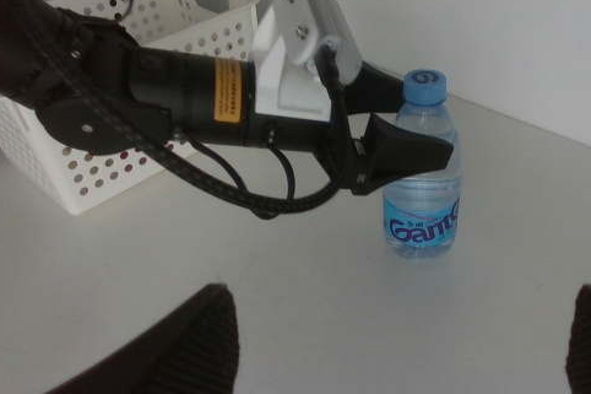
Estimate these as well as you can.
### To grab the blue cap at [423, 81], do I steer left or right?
The answer is right.

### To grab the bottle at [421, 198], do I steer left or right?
The answer is right.

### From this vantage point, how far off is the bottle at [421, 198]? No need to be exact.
Maybe 45 centimeters.

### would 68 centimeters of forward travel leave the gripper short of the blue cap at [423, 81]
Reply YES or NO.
NO.

